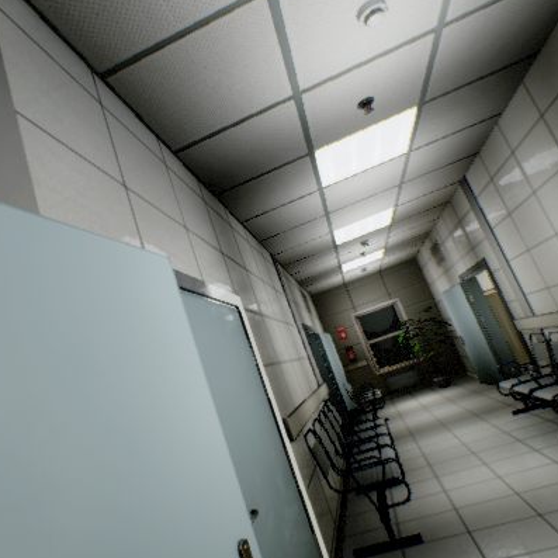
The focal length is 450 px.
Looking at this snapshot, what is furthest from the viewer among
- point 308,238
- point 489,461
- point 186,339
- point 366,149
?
point 308,238

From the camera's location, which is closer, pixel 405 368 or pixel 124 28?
pixel 124 28

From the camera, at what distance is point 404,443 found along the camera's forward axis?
6.94 m

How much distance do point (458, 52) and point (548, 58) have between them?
958 mm

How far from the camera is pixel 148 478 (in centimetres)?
106

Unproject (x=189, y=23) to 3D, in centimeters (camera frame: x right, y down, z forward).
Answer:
(-46, -130, 223)

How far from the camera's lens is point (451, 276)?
972cm

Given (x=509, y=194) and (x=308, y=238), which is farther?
(x=308, y=238)

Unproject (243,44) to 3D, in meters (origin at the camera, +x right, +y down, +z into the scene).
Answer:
(-0.21, -1.33, 2.52)

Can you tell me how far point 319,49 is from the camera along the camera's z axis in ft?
9.28

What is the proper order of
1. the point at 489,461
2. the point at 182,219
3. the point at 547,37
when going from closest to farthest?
1. the point at 182,219
2. the point at 547,37
3. the point at 489,461

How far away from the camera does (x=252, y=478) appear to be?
7.60 feet

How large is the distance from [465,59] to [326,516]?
150 inches

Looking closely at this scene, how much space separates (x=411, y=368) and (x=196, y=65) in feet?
36.4

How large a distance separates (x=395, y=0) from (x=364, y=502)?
14.8 ft

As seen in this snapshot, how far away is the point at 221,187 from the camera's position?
4164 millimetres

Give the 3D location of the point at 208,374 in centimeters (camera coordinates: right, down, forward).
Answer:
(-37, 48, 226)

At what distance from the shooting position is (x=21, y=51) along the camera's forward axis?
5.26 ft

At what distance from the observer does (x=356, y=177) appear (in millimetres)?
5213

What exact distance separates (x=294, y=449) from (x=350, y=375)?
9.23 metres

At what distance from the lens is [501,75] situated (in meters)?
4.11

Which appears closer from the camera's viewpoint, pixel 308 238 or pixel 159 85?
pixel 159 85

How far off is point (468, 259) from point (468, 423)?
278cm
